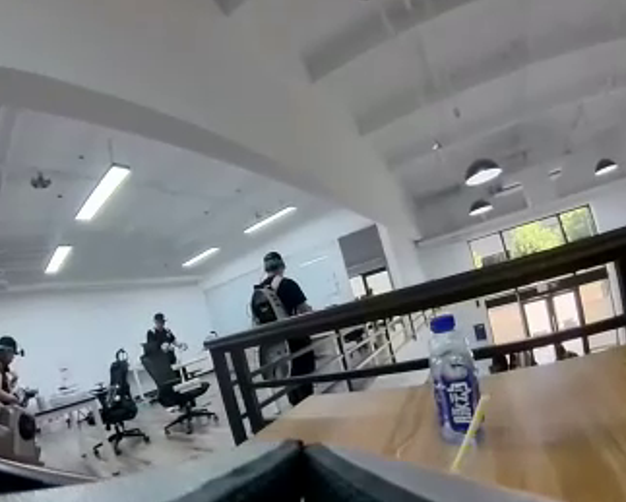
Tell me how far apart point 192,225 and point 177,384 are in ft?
10.99

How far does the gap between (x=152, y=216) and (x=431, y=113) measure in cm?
491.9

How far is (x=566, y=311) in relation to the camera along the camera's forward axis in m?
5.20

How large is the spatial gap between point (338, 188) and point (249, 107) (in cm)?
136.4

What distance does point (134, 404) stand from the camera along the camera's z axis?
284.7 centimetres

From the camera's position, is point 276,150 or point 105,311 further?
point 105,311

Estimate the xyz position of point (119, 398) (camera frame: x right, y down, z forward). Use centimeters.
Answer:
(-231.7, 169.0, 281.4)

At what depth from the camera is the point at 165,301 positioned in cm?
581.8

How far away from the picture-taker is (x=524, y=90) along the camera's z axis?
151.15 inches

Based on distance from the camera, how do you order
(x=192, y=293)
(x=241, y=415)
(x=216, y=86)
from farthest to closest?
1. (x=192, y=293)
2. (x=216, y=86)
3. (x=241, y=415)

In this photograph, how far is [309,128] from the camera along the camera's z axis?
2.95 meters

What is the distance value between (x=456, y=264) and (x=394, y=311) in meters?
5.78

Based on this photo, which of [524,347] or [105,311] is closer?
[524,347]

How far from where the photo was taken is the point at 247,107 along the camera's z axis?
2.09 m

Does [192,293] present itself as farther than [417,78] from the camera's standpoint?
Yes

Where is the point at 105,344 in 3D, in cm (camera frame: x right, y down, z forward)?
(-413.1, 173.5, 488.7)

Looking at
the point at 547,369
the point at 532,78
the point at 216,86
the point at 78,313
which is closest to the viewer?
the point at 547,369

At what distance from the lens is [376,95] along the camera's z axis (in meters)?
4.03

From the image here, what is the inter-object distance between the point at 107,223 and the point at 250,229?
269.1 centimetres

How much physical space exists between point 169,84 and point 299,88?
1.89 metres

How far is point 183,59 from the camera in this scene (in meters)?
1.62

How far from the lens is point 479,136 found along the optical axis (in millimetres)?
4770

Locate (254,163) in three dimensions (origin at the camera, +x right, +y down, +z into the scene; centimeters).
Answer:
(-42.6, -65.7, 217.4)
